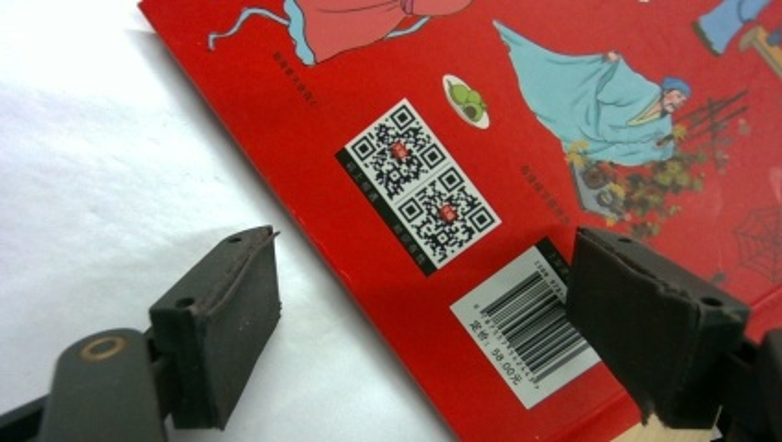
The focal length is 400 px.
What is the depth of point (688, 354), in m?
0.064
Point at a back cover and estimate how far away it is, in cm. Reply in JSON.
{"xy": [369, 74], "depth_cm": 10.4}
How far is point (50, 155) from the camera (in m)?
0.100
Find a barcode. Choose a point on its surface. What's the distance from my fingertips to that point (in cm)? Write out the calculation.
Where the fingertips would meet: at (425, 247), depth ~ 11.4 cm
Barcode: at (517, 317), depth ~ 10.3 cm
Ahead = object depth - fingertip depth = 10.3 - 11.4 = -1.1 cm
Right of the fingertips ~ 2.3 cm
Down from the fingertips ~ 1.7 cm
Distance = sqrt(ahead**2 + right**2 + down**2) = sqrt((-1.1)**2 + 2.3**2 + 1.7**2) = 3.1 cm
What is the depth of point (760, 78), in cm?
10.4
